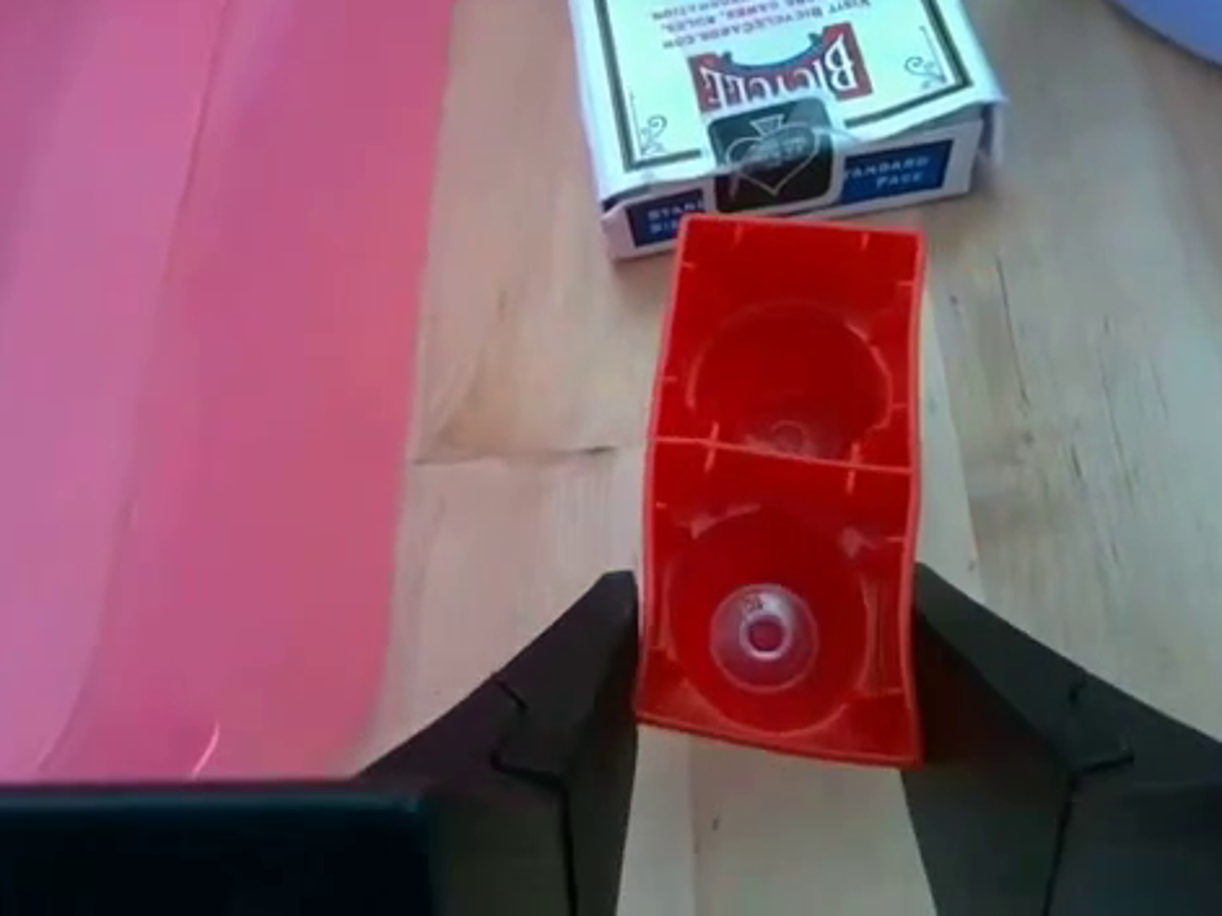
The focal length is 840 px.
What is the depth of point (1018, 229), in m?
0.149
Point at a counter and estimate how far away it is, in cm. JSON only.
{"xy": [1145, 450], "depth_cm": 13.3}
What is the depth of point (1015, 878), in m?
0.069
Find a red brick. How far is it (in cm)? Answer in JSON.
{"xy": [784, 512], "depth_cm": 9.3}
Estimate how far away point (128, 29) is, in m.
0.187
